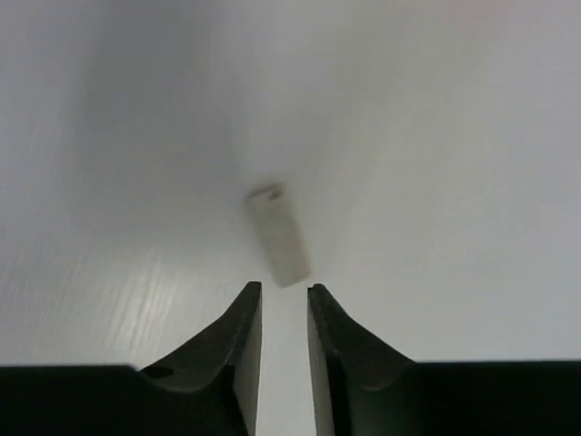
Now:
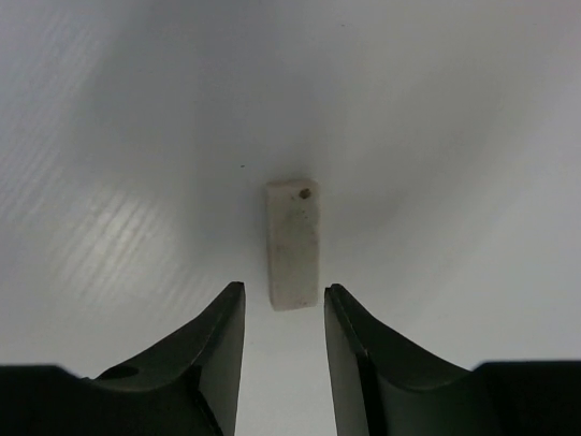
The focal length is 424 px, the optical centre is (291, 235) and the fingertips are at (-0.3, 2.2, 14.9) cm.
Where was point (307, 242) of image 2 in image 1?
[288, 231]
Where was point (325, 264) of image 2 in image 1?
[309, 244]
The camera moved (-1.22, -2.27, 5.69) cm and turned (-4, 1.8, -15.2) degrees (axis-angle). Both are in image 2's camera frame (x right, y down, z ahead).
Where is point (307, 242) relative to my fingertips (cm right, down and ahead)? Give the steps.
In image 1: (288, 231)
Lens distortion: small
Without the rotation = (288, 231) rotated by (4, -1.8, 15.2) degrees = (280, 199)
Shift in y = 199 - 242 = -43 px
Pixels from centre = 199 - 235 = -36 px
Depth = (focal length · move down - pixels from centre · move ahead) / shift = (424 · (-2.27) - (-36) · 5.69) / (-43) = (-962.48 - (-204.84)) / (-43) = -757.64 / (-43) = 17.6 cm
Right of the camera = (x - centre x) · depth / focal length = (307 - 291) · 17.6 / 424 = 0.7 cm
Down from the camera = (y - centre y) · depth / focal length = (242 - 235) · 17.6 / 424 = 0.3 cm
From the fingertips = (right, down, depth) - fingertips = (0.7, 0.3, 17.6) - (-0.3, 2.2, 14.9) = (1.0, -1.9, 2.7) cm
If I closed now, would that point be between the fingertips? no
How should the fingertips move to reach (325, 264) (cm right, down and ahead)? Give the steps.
In image 1: (309, 244)
Lens distortion: small
Without the rotation = (309, 244) rotated by (4, -1.8, 15.2) degrees = (297, 217)
Shift in y = 217 - 264 = -47 px
Pixels from centre = 217 - 235 = -18 px
Depth = (focal length · move down - pixels from centre · move ahead) / shift = (424 · (-2.27) - (-18) · 5.69) / (-47) = (-962.48 - (-102.42)) / (-47) = -860.06 / (-47) = 18.3 cm
Right of the camera = (x - centre x) · depth / focal length = (325 - 291) · 18.3 / 424 = 1.5 cm
Down from the camera = (y - centre y) · depth / focal length = (264 - 235) · 18.3 / 424 = 1.3 cm
From the fingertips = (right, down, depth) - fingertips = (1.5, 1.3, 18.3) - (-0.3, 2.2, 14.9) = (1.8, -0.9, 3.4) cm
If I closed now, would that point be between the fingertips? no
